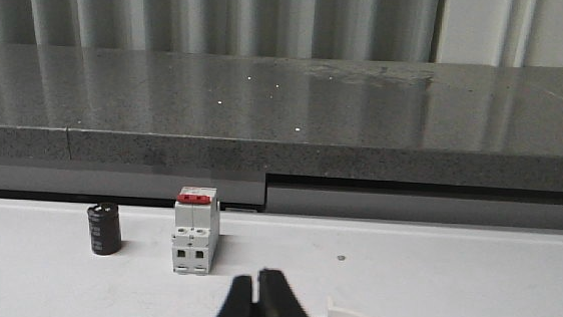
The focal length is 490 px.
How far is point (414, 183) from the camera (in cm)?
58.0
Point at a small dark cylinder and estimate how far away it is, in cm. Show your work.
Position in the image: (104, 213)
Opposite edges: (101, 203), (107, 253)
Apparent size = √((107 − 101)² + (253 − 203)²) = 50 px
Actual size ≈ 5.2 cm
Distance from the camera = focal length × actual size / apparent size = 490 × 5.2 / 50 = 51.0 cm
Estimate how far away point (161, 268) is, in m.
0.484
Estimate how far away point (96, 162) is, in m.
0.576
